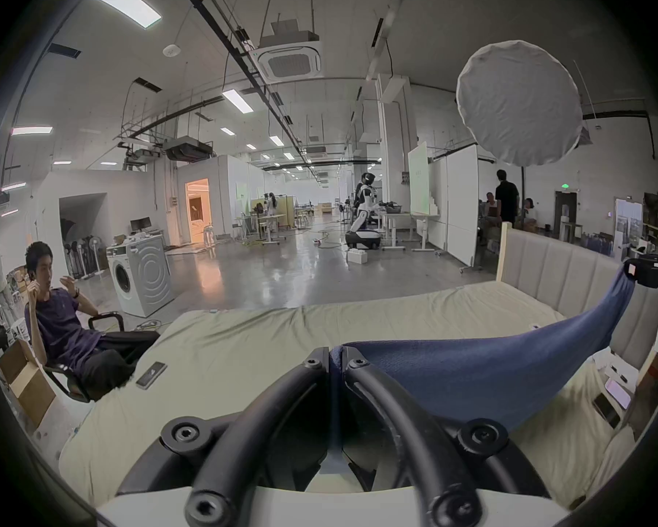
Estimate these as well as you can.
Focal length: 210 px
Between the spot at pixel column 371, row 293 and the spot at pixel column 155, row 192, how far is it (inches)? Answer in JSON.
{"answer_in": 298.1}

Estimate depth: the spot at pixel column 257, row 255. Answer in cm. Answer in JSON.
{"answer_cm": 436.2}

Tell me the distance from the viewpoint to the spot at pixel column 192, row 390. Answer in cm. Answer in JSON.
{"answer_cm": 49.0}

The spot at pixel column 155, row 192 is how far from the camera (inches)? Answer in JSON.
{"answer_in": 205.6}

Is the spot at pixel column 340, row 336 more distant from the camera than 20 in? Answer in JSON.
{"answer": true}

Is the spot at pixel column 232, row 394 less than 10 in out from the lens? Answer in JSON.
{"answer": false}

